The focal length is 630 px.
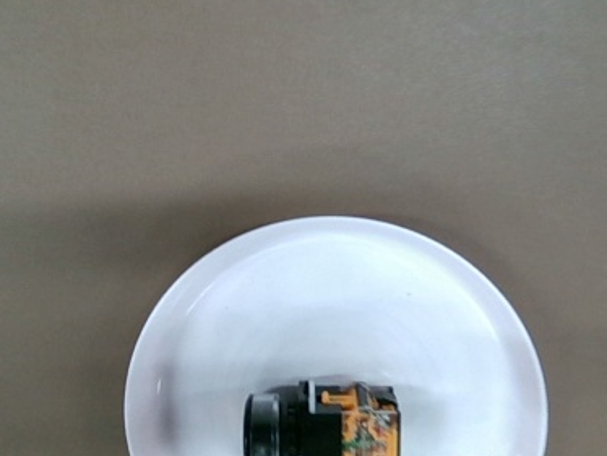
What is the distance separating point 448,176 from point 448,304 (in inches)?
2.21

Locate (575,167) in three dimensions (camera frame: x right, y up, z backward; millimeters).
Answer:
(117, 26, -267)

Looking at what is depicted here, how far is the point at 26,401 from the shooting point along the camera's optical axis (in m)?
0.299

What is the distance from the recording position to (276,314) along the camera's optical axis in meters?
0.281

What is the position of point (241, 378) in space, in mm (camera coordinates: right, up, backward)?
(-28, -69, -287)

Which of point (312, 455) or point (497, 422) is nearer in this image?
point (312, 455)

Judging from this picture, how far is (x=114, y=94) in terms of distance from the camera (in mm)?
275

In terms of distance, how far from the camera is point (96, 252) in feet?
0.940

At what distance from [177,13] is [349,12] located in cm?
7.3

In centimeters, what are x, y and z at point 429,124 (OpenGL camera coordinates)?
(5.4, 4.4, -26.8)

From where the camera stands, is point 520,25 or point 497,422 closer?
point 520,25

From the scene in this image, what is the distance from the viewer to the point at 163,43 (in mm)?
271

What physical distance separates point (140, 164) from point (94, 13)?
0.217 feet

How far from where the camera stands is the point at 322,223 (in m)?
0.267

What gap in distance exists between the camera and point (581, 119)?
264 mm

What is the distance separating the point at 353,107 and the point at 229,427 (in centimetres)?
15.6

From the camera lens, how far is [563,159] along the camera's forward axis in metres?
0.267

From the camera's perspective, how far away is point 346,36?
26.5cm

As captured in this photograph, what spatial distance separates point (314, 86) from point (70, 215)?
0.123 metres

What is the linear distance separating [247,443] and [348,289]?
0.255ft
